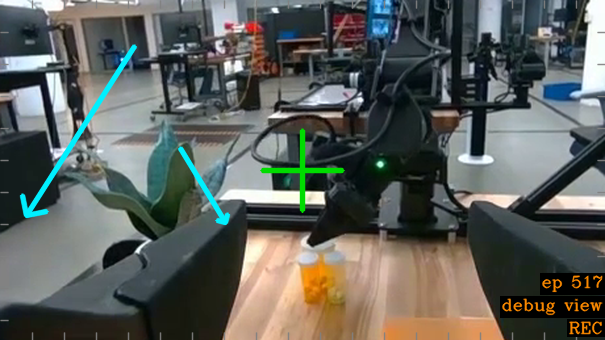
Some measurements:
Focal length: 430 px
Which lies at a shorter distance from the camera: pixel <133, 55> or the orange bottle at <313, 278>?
The orange bottle at <313, 278>.

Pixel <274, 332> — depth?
0.51 metres.

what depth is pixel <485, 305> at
0.52 metres.

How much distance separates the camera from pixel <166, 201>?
0.50 metres.

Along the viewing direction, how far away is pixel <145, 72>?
6.06 metres.

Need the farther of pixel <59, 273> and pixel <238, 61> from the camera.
Pixel <238, 61>.

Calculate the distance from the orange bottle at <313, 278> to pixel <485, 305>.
0.22 metres.

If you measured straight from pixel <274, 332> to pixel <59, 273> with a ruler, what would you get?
2.40 metres.

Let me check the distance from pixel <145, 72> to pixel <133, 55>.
0.37 metres.

